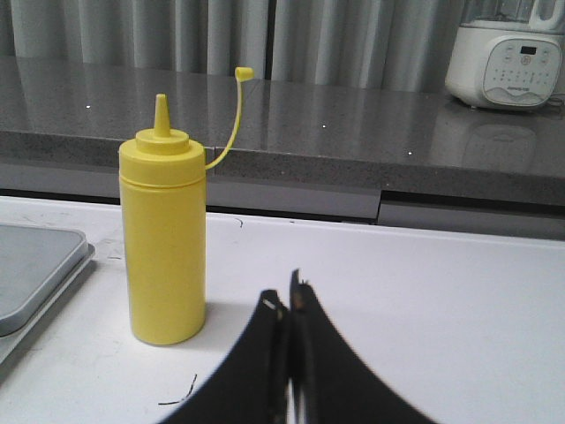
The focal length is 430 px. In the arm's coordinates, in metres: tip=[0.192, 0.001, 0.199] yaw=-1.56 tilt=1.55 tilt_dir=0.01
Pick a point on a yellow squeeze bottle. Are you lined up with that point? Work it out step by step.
Yellow squeeze bottle: at (163, 167)
Where the gripper would land if lowered straight down: below the image
Offset right in the image ≈ -0.086 m
Offset up in the image ≈ 0.191 m
Image right, in the arm's axes = (cos(yaw), sin(yaw)) = (cos(-1.56), sin(-1.56)) = (0.011, -1.000)
Image up, in the arm's axes = (-sin(yaw), cos(yaw)) = (1.000, 0.011)
Move = offset right * image right + offset up * image up = -0.086 * (0.011, -1.000) + 0.191 * (1.000, 0.011) = (0.190, 0.088) m
Goal = tip + move = (0.192, 0.001) + (0.190, 0.088) = (0.382, 0.089) m
Distance to move = sqrt(0.190^2 + 0.088^2) = 0.209 m
Lined up (within 0.02 m)? 0.209 >= 0.02, so no
